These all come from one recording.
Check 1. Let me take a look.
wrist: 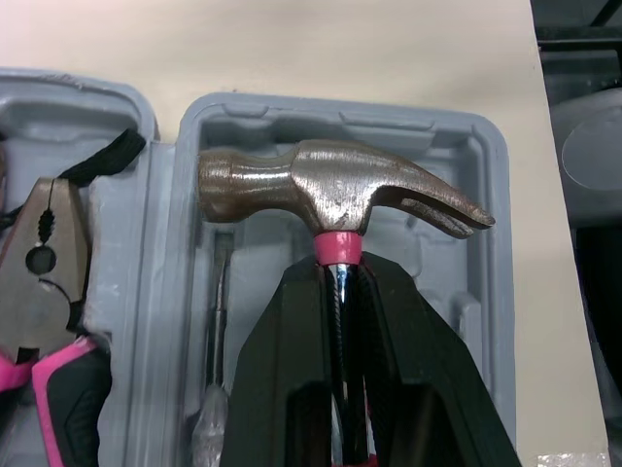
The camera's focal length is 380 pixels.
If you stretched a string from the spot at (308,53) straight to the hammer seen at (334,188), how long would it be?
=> That's roughly 9.3 cm.
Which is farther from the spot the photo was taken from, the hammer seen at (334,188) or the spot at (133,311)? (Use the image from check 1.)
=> I think the spot at (133,311).
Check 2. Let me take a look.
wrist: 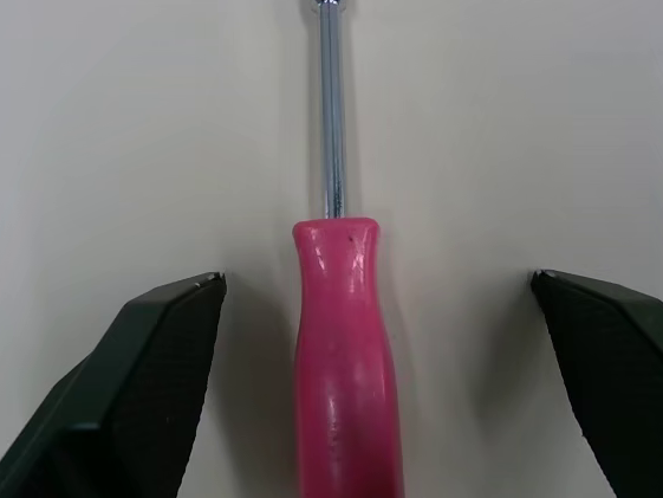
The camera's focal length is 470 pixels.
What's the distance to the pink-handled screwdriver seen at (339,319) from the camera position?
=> That's 8.5 cm.
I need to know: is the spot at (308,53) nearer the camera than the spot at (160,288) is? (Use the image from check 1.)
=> no
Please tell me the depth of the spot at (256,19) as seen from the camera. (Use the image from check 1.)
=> The camera is 16.1 cm from the spot at (256,19).
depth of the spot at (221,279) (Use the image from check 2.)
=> It's roughly 9.5 cm from the lens.
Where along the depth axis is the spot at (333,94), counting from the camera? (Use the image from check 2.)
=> Estimated at 10.2 cm.
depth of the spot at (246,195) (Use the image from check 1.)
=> That's 9.5 cm.
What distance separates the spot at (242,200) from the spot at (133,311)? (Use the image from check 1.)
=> Close to 6.5 cm.
